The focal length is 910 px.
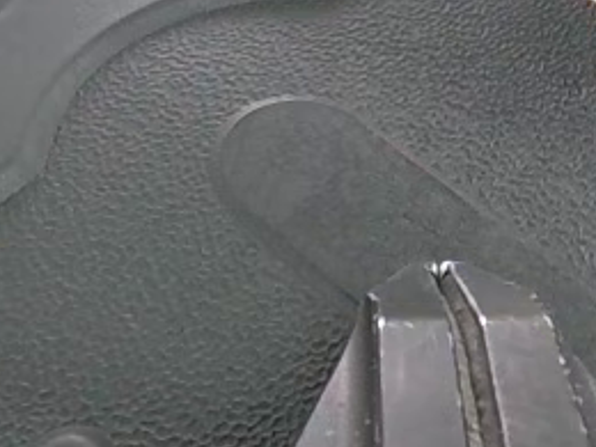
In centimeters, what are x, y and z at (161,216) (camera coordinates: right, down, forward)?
(-2.1, -0.1, 14.3)

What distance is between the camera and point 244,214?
0.140 metres

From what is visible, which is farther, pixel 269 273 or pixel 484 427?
pixel 269 273

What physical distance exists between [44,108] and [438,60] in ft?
0.190

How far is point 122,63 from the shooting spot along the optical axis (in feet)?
0.448

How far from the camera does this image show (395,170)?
128 millimetres

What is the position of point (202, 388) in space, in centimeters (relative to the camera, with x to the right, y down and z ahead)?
(-1.3, 2.2, 12.1)

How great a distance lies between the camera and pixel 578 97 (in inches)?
6.24

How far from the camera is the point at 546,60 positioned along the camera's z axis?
0.150m

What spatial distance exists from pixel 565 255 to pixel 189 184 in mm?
58

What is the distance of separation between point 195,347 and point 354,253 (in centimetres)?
2.9

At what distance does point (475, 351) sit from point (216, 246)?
0.216 ft

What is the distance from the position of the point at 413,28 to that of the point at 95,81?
0.049m

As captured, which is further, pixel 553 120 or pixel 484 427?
pixel 553 120

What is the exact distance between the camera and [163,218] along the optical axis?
0.472 ft

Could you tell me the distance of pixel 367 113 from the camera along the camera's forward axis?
0.431 ft

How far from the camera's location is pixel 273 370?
12.6cm

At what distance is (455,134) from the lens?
130mm

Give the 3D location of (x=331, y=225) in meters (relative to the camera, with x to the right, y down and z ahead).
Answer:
(0.005, 0.000, 0.140)

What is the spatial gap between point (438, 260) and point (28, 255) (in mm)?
63
